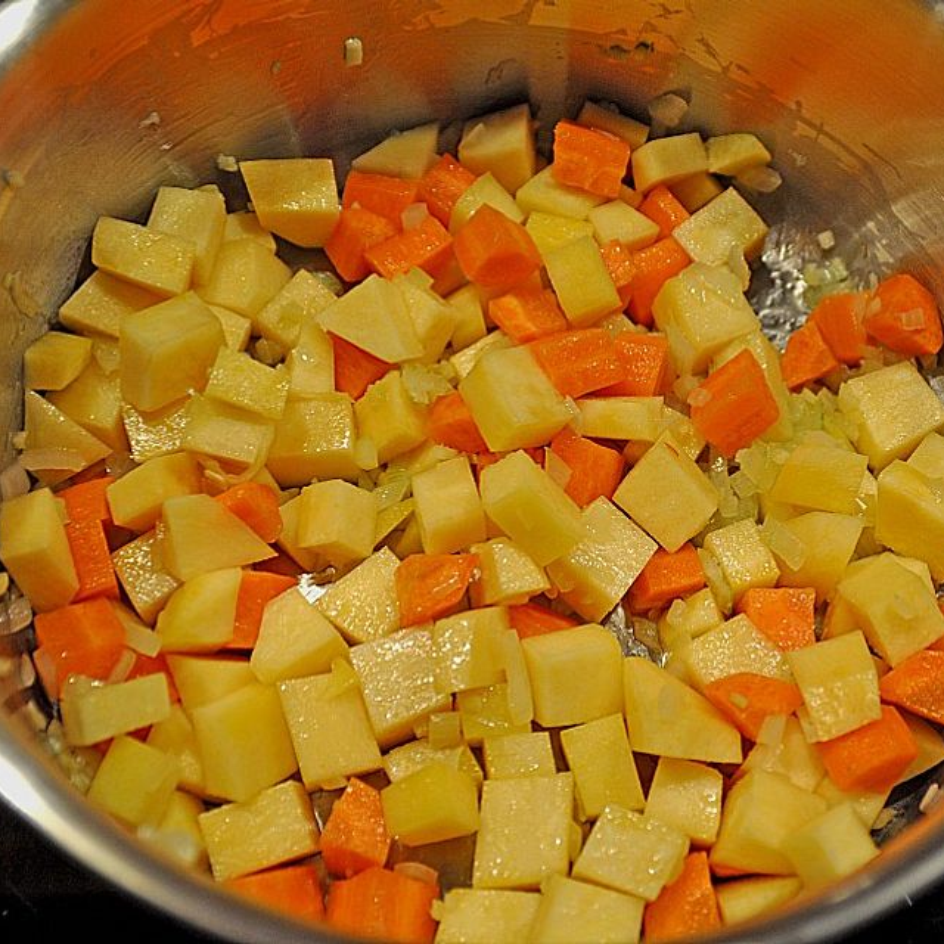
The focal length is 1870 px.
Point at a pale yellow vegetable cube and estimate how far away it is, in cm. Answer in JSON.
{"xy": [37, 549], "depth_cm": 28.8}
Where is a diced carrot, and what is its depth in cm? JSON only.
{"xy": [935, 686], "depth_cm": 29.5}
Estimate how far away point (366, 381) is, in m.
0.32
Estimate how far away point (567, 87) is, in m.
0.34
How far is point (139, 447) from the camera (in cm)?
30.8
